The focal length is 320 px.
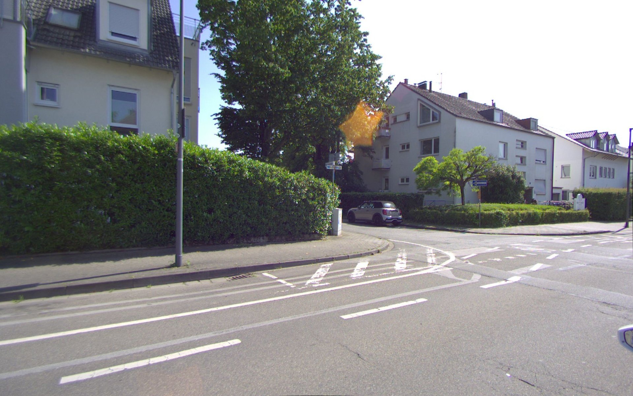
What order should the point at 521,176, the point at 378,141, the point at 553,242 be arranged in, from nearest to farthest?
the point at 553,242
the point at 521,176
the point at 378,141

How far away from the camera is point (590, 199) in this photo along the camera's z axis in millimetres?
25035

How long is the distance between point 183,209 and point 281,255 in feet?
9.79

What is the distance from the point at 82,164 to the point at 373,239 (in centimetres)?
846

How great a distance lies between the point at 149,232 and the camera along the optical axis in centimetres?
847

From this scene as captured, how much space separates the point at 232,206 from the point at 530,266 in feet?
25.6

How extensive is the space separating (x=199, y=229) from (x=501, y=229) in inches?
553

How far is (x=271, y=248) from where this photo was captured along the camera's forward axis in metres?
8.92

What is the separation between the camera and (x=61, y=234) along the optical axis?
7.44m

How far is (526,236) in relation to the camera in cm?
1318

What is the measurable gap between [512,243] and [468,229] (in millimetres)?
5779

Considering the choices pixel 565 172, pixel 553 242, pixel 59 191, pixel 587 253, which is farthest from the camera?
pixel 565 172

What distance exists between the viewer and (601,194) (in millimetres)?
24475

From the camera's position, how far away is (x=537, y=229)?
15.6m

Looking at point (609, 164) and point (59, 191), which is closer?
point (59, 191)

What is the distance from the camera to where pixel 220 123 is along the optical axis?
1811 cm

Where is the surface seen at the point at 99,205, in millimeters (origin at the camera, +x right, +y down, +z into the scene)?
(-5256, 114, 7786)

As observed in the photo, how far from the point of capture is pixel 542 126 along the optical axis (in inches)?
1561

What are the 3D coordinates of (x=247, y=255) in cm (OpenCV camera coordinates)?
(-179, 133, 808)

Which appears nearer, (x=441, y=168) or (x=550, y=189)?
(x=441, y=168)

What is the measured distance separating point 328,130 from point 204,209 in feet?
25.4

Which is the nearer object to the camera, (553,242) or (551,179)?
(553,242)

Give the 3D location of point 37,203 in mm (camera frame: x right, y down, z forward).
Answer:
(-6147, 58, 7089)
